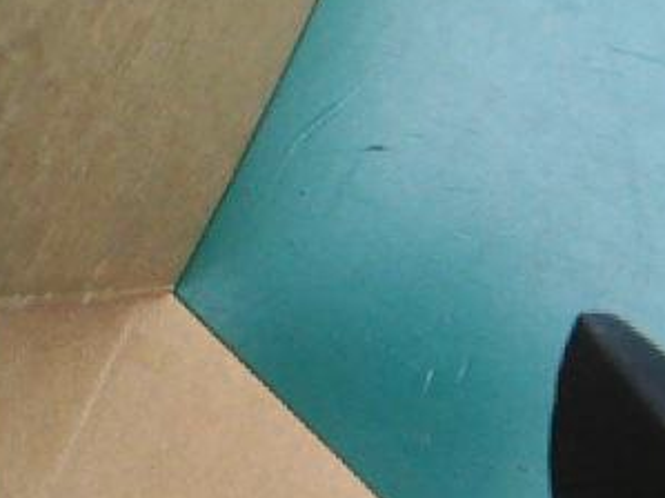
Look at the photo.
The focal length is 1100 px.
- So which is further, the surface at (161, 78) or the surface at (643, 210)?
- The surface at (643, 210).
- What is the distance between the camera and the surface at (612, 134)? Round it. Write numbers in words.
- Twenty-three centimetres.
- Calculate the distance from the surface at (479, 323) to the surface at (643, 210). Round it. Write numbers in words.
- Four centimetres.
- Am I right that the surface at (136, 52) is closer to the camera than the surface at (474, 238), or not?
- Yes.
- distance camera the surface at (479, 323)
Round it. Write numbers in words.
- Twenty-three centimetres.
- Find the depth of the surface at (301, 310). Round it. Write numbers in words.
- Twenty-three centimetres.
